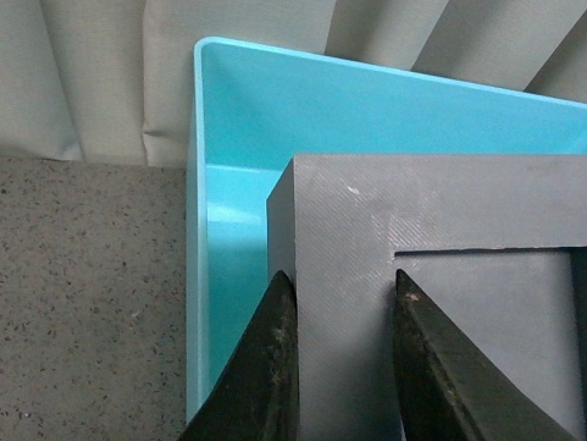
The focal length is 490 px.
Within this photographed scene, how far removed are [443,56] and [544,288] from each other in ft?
0.858

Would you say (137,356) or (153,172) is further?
(153,172)

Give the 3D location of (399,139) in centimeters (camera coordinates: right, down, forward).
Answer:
(7.7, -5.8, 35.1)

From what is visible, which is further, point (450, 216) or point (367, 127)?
point (367, 127)

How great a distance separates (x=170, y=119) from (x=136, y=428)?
180mm

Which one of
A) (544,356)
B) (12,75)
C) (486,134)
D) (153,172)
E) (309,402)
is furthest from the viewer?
(486,134)

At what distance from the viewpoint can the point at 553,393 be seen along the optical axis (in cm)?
11.1

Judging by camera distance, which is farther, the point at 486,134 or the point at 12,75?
the point at 486,134

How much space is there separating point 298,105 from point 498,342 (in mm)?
227

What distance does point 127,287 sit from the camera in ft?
0.922

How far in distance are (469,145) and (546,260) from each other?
27.5cm

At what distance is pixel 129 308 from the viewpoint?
27.5cm

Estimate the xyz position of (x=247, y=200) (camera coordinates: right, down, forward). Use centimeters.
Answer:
(-3.2, -1.4, 34.0)

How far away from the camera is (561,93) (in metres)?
0.396

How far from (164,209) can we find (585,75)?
338 millimetres

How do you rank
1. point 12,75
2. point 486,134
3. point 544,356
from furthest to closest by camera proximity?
1. point 486,134
2. point 12,75
3. point 544,356

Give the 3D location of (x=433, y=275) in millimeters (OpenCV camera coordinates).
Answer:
(31, 12, 107)

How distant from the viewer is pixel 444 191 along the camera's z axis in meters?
0.099

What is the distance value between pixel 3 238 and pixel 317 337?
25.1 centimetres

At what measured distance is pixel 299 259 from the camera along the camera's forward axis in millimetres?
92

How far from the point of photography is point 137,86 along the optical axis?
0.298 meters

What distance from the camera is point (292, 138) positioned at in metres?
0.334

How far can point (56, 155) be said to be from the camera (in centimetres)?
31.0
